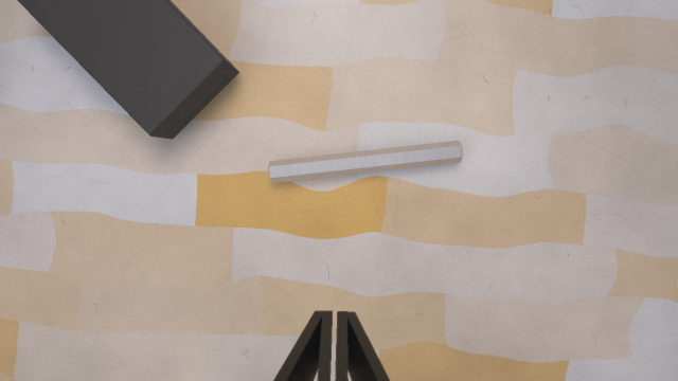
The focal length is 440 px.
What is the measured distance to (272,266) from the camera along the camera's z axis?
0.172m

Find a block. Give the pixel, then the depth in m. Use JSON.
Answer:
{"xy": [140, 56], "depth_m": 0.147}

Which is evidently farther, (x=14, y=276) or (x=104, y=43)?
(x=14, y=276)

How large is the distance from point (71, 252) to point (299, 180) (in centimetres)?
9.4

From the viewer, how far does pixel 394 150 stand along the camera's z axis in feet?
0.534

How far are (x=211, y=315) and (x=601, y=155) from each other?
0.532 ft

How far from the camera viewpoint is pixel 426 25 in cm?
16.5

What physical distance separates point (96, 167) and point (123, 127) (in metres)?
0.019

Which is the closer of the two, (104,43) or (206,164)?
(104,43)

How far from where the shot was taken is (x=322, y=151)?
169 mm

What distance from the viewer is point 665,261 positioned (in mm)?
170

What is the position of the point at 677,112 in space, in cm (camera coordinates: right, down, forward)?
(12.7, -2.9, 16.6)

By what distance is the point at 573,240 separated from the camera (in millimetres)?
170

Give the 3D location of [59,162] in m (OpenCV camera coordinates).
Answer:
(-0.108, -0.011, 0.171)

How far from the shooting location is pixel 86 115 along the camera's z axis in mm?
170

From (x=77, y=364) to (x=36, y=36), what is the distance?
0.422ft

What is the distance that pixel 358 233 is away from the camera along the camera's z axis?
0.171 metres
